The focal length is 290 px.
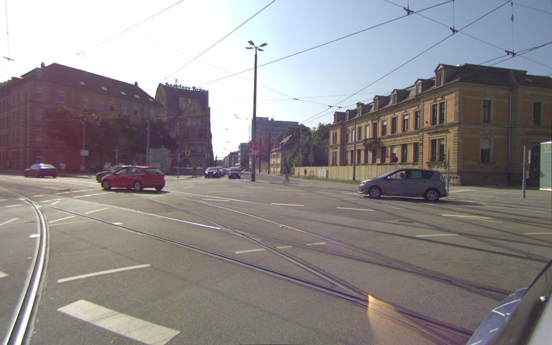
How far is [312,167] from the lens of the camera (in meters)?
60.7

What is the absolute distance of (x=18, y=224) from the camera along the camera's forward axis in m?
6.50

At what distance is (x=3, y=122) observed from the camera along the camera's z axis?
57.3m

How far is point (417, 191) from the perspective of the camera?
47.1 feet

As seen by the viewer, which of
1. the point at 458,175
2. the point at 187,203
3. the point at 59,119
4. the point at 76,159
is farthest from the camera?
the point at 76,159

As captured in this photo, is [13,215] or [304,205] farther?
[304,205]

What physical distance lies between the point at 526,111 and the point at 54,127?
62.2m

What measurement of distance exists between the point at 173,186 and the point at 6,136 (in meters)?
59.1

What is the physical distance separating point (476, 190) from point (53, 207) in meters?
27.8

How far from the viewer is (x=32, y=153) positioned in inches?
1942

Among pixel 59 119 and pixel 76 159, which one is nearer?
pixel 59 119

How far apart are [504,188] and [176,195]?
90.8 feet

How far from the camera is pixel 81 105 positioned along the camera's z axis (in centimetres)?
5467

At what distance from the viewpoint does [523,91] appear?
103 ft

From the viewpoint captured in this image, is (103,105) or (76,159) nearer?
(76,159)

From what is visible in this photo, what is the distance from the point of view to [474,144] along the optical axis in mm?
31072

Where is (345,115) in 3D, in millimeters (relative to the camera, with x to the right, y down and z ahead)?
(15888, -11329, 62202)

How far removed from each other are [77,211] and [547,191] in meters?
30.4

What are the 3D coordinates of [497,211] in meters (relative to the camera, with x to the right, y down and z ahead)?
(8.26, 1.49, 10.44)

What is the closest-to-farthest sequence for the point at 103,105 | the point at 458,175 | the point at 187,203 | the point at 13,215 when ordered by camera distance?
the point at 13,215 < the point at 187,203 < the point at 458,175 < the point at 103,105

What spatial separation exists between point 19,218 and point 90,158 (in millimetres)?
57058

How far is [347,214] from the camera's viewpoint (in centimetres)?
921

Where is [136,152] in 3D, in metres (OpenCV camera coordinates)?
(-26.74, -3.15, 56.42)
